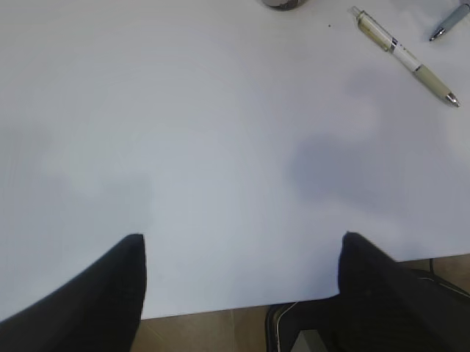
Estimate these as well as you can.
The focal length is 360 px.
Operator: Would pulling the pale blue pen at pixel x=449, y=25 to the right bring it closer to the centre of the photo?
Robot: no
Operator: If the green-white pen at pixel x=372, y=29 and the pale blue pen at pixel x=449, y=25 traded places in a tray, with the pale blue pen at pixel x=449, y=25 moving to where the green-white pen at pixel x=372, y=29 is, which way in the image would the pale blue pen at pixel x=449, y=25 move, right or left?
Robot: left
